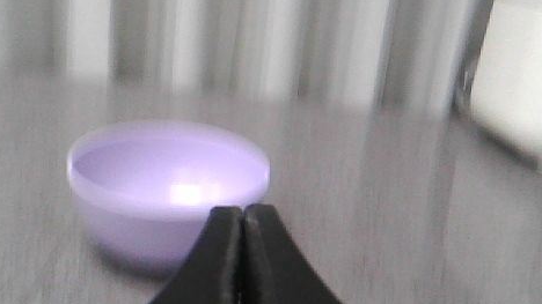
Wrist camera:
Q: lateral offset of the lavender bowl from the end effector's fingertips. [inches] Leave out the unit. Use signs: + is right. -2.8
How far in front of the tool tip does the lavender bowl sit along the tool axis, ignoring sideways offset (inches)? Leave out the unit. 11.4
